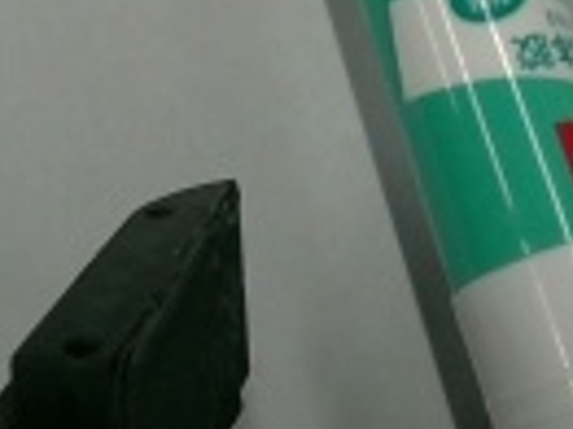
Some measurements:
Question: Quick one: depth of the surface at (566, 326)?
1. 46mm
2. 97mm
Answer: 2. 97mm

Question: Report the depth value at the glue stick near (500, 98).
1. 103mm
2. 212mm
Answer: 1. 103mm

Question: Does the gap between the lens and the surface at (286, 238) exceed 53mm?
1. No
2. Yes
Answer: 2. Yes

